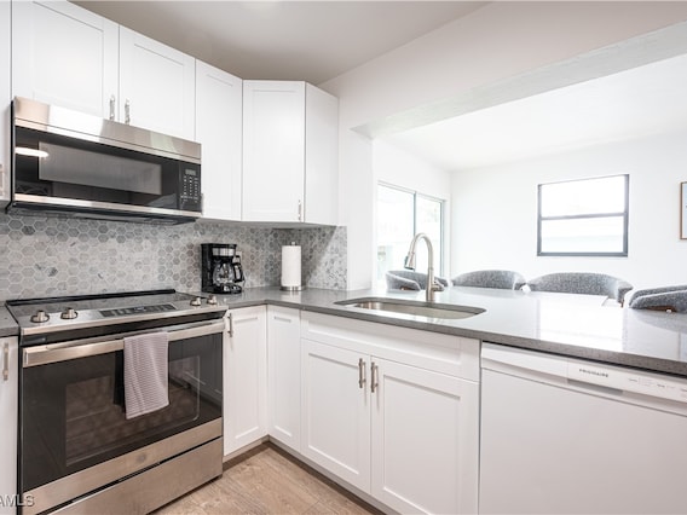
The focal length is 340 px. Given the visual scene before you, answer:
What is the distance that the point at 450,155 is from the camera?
15.5ft

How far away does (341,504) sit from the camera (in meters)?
1.60

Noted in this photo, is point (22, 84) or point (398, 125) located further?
point (398, 125)

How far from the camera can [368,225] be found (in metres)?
2.55

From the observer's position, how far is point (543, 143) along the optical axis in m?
4.20

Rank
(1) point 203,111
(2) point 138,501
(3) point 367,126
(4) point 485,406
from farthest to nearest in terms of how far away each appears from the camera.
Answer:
(3) point 367,126, (1) point 203,111, (2) point 138,501, (4) point 485,406

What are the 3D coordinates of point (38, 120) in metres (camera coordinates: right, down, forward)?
(-1.23, -0.55, 1.33)

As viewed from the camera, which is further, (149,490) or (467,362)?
(149,490)

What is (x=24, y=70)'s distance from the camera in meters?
1.35

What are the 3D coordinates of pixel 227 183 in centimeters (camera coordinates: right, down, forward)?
(-71, -46, 205)

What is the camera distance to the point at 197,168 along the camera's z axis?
1843 mm

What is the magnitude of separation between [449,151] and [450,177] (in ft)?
4.08

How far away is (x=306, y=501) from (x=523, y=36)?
2.43 metres

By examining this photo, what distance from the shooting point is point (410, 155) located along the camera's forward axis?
4.67m

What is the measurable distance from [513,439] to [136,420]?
4.89 feet

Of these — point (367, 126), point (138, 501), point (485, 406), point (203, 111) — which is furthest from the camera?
point (367, 126)

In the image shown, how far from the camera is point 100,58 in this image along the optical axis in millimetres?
1546

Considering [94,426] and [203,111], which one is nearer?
[94,426]

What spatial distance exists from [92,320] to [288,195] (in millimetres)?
1264

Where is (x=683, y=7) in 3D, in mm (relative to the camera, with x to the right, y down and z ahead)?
(1230, -903, 1236)

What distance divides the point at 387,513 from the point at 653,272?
14.3 ft

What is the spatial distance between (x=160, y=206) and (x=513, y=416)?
1.80 metres

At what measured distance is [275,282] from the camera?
9.00 feet
